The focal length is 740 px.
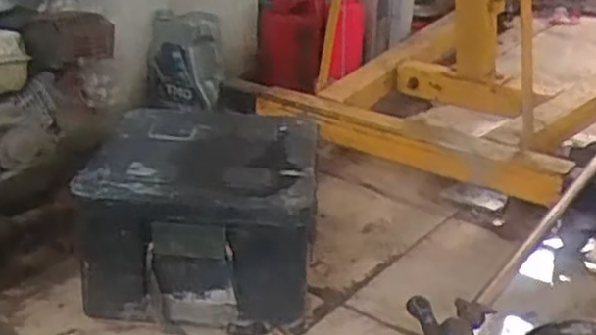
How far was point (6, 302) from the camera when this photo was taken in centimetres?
116.9

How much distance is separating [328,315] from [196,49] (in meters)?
0.74

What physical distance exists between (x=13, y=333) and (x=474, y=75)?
1.25 m

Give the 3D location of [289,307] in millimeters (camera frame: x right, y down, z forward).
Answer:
(-14, 224, 1182)

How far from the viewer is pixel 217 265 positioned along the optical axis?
1.12 m

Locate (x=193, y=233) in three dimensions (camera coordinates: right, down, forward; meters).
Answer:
(-0.155, 0.098, 1.086)

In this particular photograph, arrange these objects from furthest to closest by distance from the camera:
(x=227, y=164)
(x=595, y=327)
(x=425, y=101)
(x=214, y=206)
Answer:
(x=425, y=101) → (x=227, y=164) → (x=214, y=206) → (x=595, y=327)

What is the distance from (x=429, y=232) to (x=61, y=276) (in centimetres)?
72.4

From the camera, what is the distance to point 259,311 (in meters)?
1.16

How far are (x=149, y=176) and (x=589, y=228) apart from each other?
787 millimetres

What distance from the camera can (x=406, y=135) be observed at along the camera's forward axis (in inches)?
58.78

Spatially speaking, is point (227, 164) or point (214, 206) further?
point (227, 164)

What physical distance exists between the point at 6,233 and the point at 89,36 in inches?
14.34

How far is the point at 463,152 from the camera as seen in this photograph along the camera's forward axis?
4.643 feet

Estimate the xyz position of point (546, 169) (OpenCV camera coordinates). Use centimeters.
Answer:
(45.3, 0.4, 137.6)

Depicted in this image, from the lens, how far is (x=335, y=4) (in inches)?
71.63

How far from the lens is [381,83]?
185.8cm

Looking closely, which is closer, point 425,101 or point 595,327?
point 595,327

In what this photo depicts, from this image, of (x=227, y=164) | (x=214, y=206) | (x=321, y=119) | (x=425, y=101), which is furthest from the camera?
(x=425, y=101)

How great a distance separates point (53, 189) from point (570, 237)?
0.92m

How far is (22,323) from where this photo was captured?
112.5 centimetres

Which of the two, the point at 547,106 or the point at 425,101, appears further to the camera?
the point at 425,101

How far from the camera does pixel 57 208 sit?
124.4 centimetres
